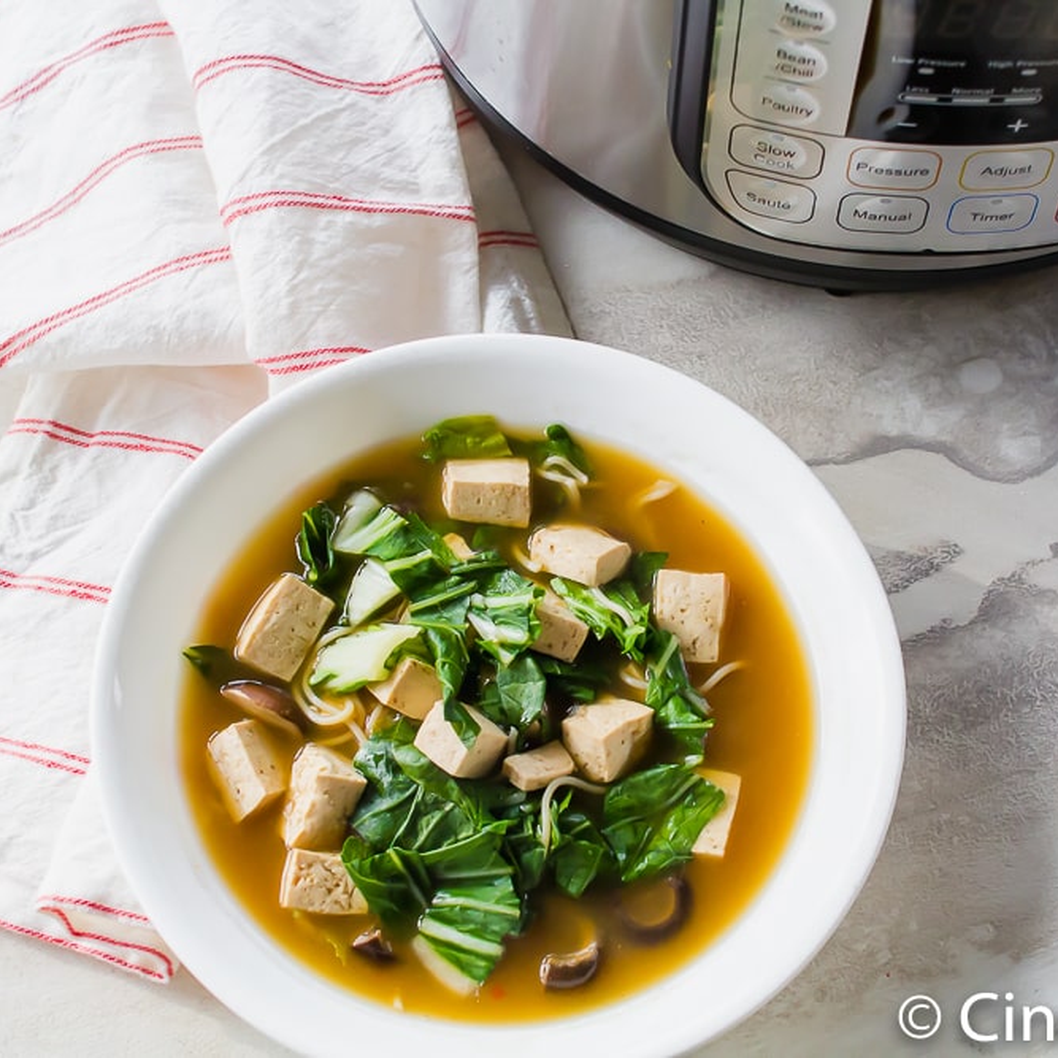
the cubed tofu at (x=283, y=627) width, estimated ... 18 mm
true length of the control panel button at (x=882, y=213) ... 23 mm
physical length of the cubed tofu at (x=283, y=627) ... 25 mm
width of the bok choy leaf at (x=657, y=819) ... 26 mm
